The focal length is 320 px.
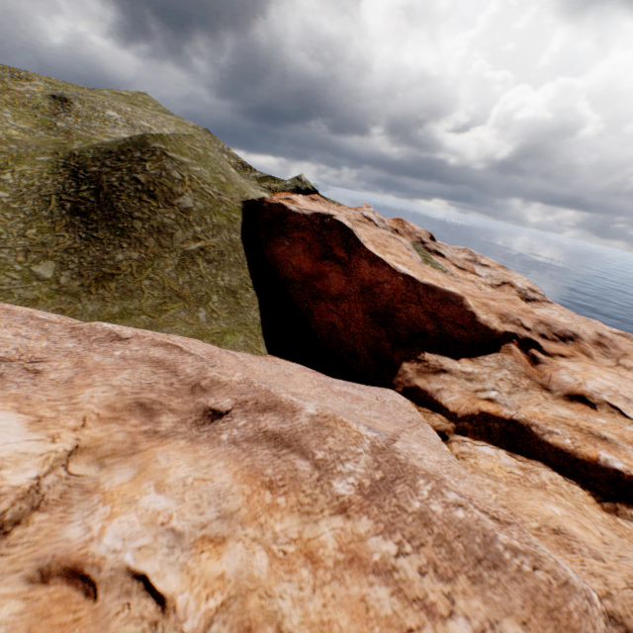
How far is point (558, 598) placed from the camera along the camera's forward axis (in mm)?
9094

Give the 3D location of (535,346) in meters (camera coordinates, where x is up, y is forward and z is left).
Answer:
(-2.51, 26.33, -18.22)

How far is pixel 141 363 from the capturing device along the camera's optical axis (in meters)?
15.2

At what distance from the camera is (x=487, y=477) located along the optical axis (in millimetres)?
16797

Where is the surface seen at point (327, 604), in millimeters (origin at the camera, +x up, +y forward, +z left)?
(-7978, 8758, -315)

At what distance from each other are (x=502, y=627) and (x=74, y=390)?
16.4 m

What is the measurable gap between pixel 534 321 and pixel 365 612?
27.7 metres

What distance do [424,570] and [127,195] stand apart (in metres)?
28.8

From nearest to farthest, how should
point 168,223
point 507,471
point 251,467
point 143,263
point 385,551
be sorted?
point 385,551, point 251,467, point 507,471, point 143,263, point 168,223

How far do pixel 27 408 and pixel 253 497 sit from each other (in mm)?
9018

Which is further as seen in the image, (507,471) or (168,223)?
(168,223)

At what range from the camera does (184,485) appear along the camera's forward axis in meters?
11.2

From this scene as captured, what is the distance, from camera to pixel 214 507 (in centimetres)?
1066

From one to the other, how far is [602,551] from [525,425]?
7.40 metres

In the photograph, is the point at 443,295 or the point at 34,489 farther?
the point at 443,295

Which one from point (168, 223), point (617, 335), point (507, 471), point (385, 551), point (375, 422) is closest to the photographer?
point (385, 551)

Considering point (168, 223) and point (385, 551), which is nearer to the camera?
point (385, 551)

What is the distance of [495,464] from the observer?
17.9 m

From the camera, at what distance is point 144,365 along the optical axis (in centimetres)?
1515

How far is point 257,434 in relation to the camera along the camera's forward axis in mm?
12945

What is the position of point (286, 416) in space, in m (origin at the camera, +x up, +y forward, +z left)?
(-4.34, 13.68, 1.30)

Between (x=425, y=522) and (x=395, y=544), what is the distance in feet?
4.43

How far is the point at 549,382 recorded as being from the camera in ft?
79.6
